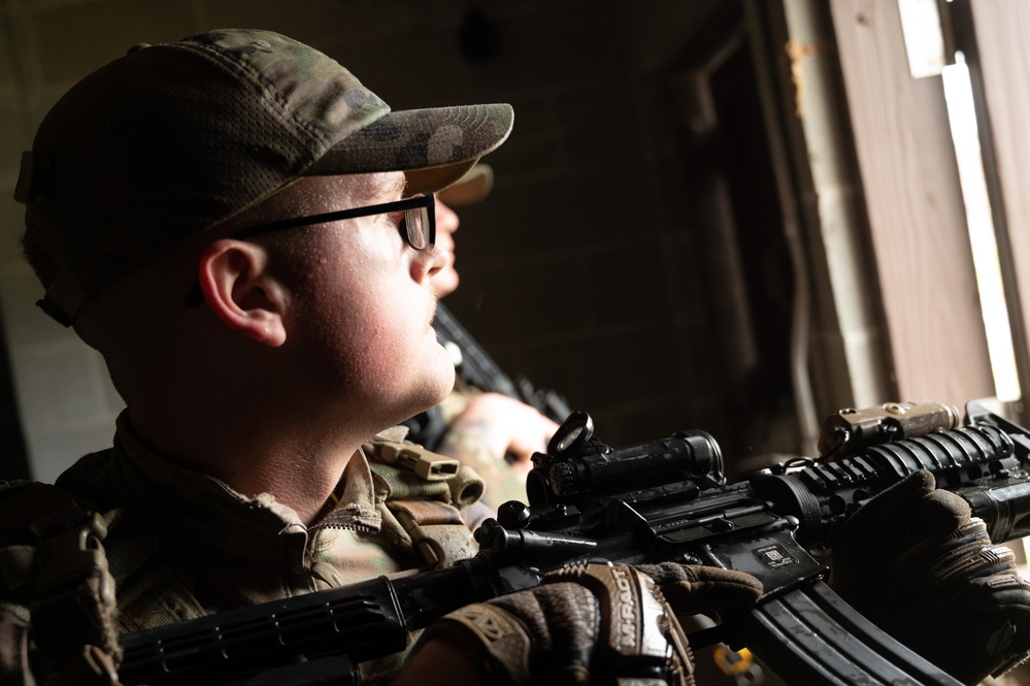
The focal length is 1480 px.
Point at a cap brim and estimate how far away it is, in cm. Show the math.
Location: (421, 145)
Endpoints: (303, 172), (511, 125)
Span in the image = sqrt((511 - 303)^2 + (172 - 125)^2) = 213 px
Physical span: about 11.6 cm
Distance from the camera = focal length * physical span / span in the image = 1480 * 11.6 / 213 = 80.6 cm
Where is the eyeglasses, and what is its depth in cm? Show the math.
Location: (408, 226)
Endpoints: (186, 296), (435, 209)
Span in the image = sqrt((435 - 186)^2 + (296 - 209)^2) = 264 px
Physical span: about 14.5 cm
Distance from the camera = focal length * physical span / span in the image = 1480 * 14.5 / 264 = 81.3 cm
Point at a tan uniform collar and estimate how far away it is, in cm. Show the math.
Location: (229, 505)
Endpoints: (115, 483), (377, 528)
Span in the image = sqrt((377 - 115)^2 + (528 - 483)^2) = 266 px
Physical span: about 14.0 cm
Distance from the camera = focal length * physical span / span in the image = 1480 * 14.0 / 266 = 77.9 cm
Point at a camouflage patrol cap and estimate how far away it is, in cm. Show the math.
Location: (212, 149)
Endpoints: (14, 194), (509, 107)
Span in the image = sqrt((509 - 14)^2 + (194 - 107)^2) = 503 px
Physical span: about 25.9 cm
Distance from the camera = focal length * physical span / span in the image = 1480 * 25.9 / 503 = 76.2 cm
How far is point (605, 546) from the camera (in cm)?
78.7
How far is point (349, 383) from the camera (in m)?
0.781
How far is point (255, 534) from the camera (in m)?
0.772
